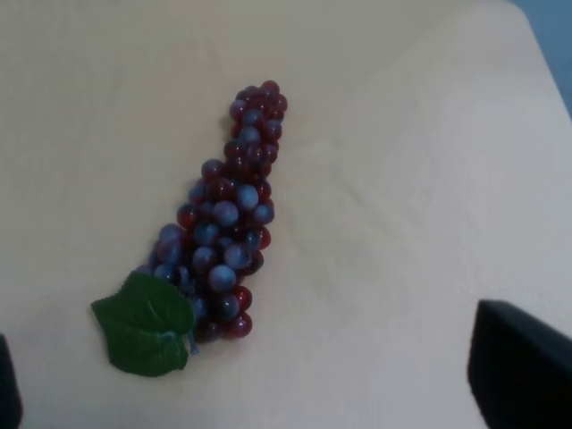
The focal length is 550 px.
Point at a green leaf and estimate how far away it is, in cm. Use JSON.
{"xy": [144, 324], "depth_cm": 36.0}
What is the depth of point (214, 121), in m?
0.491
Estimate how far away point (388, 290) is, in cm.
40.1
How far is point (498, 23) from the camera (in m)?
0.572
